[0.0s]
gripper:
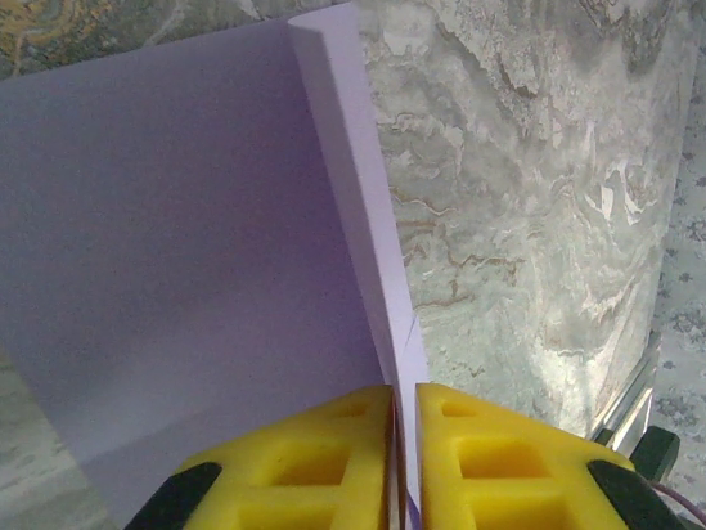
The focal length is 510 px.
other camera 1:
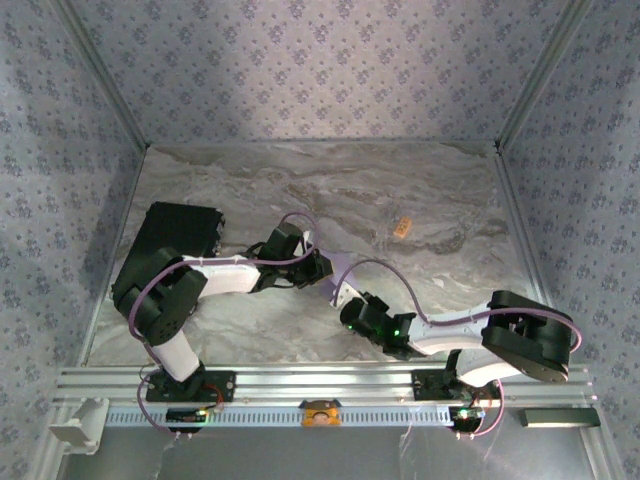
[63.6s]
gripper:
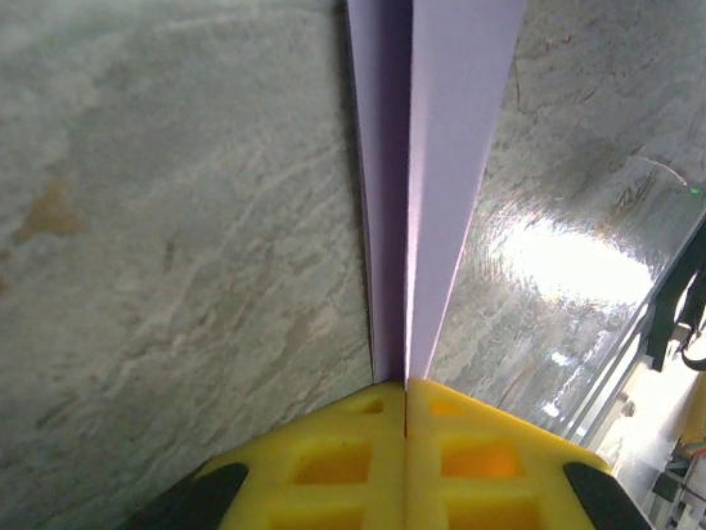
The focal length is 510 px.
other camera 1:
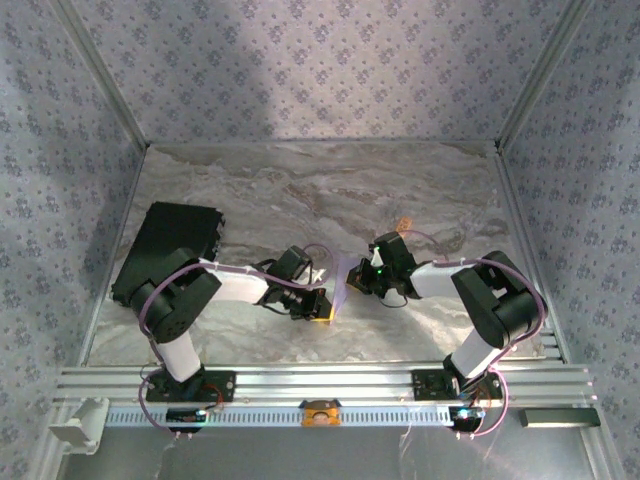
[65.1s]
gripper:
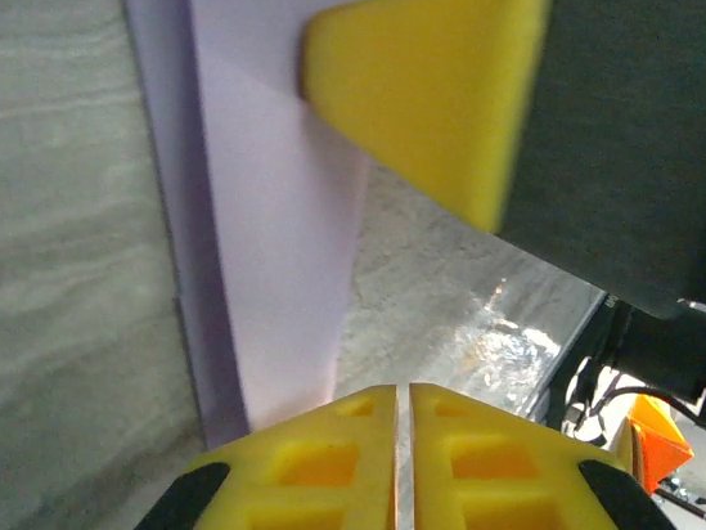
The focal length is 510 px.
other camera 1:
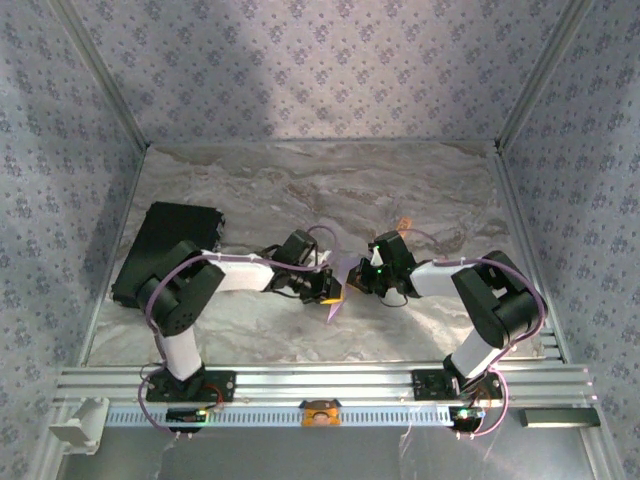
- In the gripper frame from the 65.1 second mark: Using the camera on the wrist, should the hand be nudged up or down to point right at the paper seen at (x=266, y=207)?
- Needs to go up.
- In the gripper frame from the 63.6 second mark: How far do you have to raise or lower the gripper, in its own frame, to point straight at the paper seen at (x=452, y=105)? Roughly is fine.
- 2 inches up in the wrist view.
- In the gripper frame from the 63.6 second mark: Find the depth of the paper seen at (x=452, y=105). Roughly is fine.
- About 3 inches from the camera.
